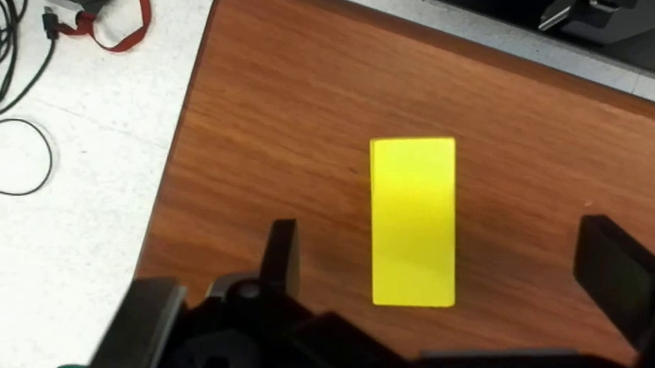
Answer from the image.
Edge to edge, the yellow block at pixel column 413, row 162 spans 0.03 metres.
Based on the photo, the length of the yellow block at pixel column 413, row 162 is estimated at 0.06 metres.
